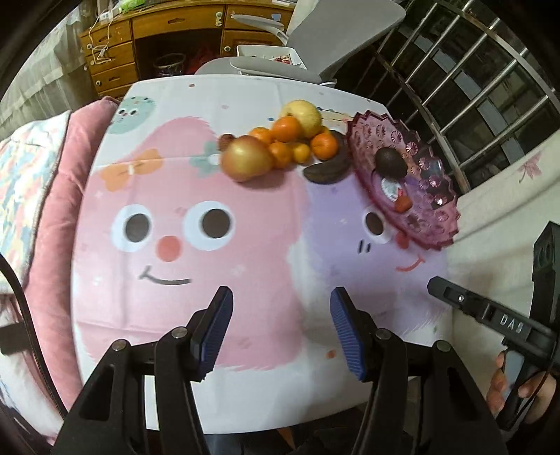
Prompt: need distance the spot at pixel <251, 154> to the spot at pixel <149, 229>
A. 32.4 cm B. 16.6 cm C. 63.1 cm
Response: B. 16.6 cm

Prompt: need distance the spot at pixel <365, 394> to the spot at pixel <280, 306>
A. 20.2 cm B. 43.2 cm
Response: A. 20.2 cm

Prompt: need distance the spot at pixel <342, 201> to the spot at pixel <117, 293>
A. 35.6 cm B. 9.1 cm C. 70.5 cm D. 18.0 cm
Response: A. 35.6 cm

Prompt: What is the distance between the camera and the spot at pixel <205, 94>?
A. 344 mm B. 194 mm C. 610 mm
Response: A. 344 mm

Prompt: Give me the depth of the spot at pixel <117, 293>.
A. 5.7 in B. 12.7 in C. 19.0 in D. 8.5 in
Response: D. 8.5 in

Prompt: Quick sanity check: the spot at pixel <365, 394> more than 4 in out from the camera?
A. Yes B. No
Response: A. Yes

